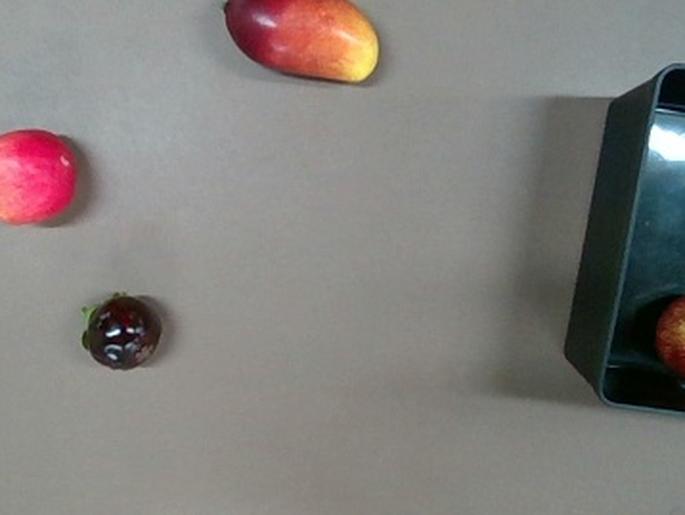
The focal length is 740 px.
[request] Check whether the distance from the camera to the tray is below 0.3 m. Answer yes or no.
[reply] No.
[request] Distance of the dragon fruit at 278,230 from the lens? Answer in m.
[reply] Not visible.
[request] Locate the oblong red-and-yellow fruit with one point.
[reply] 301,29
